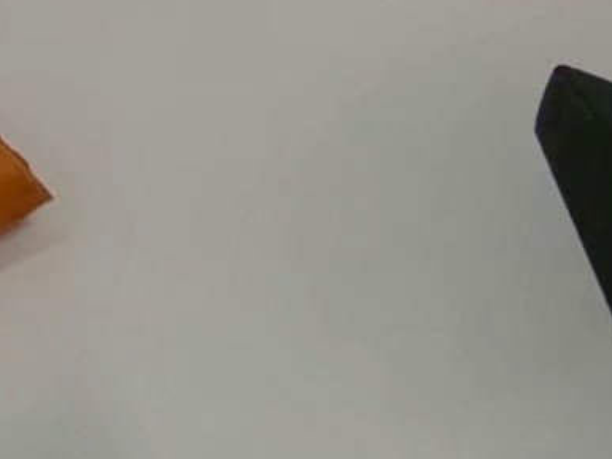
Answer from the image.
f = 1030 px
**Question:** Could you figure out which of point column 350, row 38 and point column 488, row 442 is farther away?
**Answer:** point column 350, row 38

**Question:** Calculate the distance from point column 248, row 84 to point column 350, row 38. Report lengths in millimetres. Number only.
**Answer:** 38

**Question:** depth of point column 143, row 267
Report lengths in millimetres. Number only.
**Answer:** 312

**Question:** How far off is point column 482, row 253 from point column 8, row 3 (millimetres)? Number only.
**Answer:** 185

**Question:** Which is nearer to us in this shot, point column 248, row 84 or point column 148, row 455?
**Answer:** point column 148, row 455

